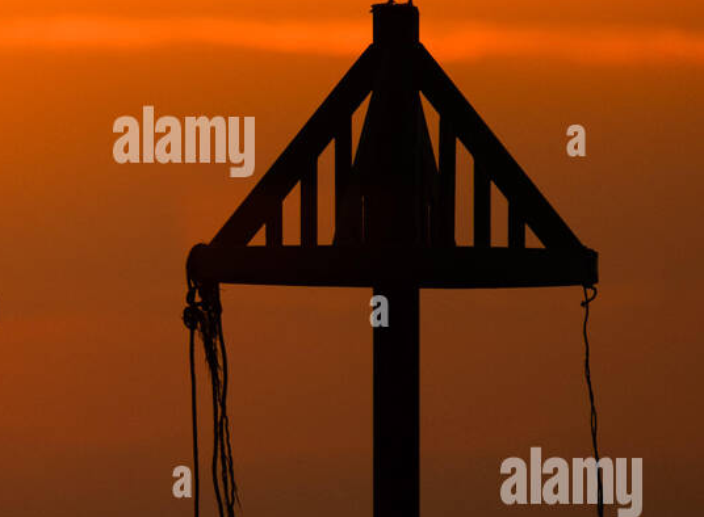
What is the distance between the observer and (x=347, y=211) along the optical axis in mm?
13642

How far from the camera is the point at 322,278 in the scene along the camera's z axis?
1342 cm

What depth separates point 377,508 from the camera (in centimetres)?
1378

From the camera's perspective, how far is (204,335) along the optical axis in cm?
1381

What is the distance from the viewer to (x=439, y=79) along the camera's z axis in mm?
14056

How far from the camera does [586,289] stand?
1434cm

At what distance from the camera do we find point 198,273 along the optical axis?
44.7 ft

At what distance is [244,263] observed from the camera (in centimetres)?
1350

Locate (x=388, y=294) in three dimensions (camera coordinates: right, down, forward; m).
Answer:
(0.21, 0.21, 13.44)

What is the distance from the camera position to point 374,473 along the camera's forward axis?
13732 millimetres
